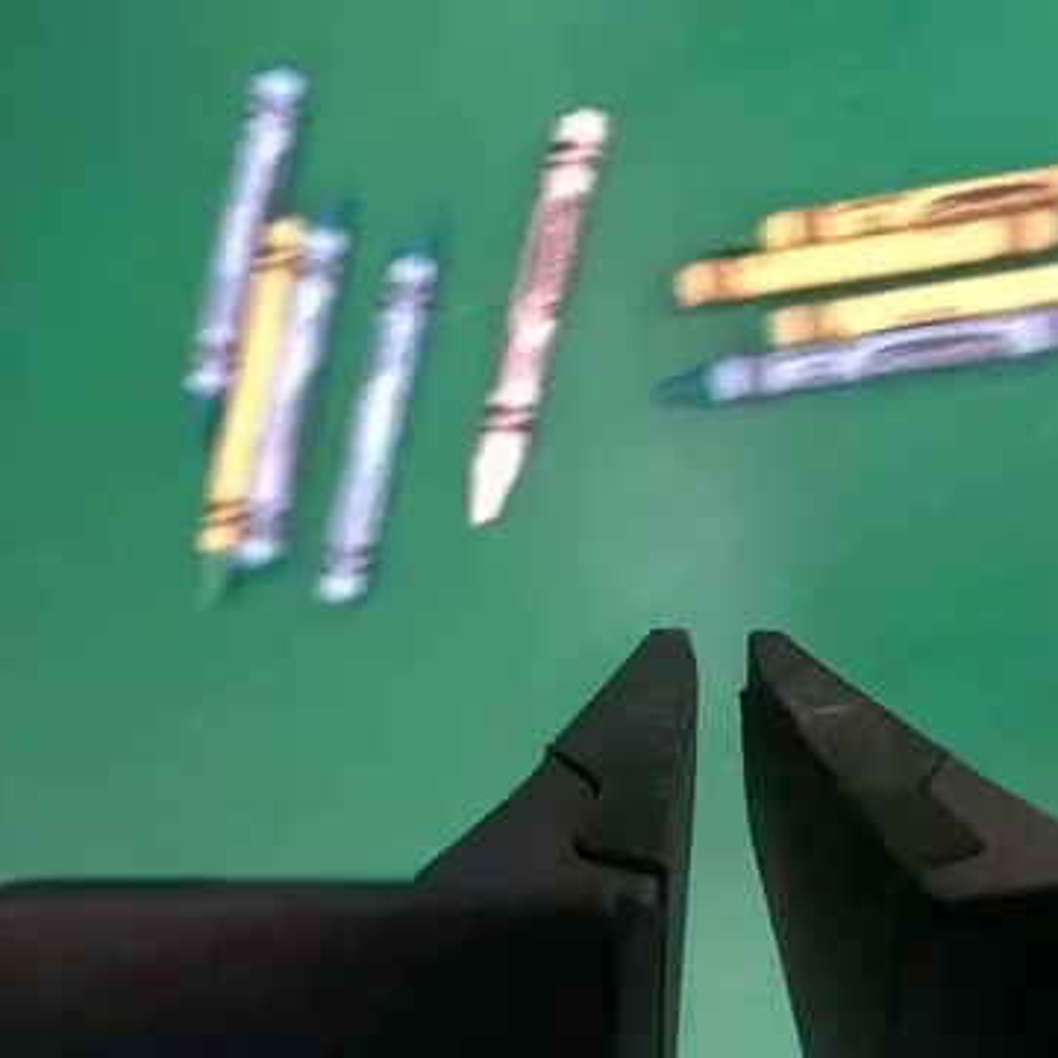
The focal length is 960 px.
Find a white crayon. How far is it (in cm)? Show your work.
Position in the image: (533, 310)
Endpoints: (482, 524), (585, 110)
Apparent span = sqrt((585 - 482)**2 + (524 - 110)**2) = 427 px
Real span ~ 9.4 cm
Depth = focal length * real span / apparent span = 960 * 9.4 / 427 = 21.1 cm
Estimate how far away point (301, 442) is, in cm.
22.1
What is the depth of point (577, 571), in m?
0.21
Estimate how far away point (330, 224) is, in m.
0.22
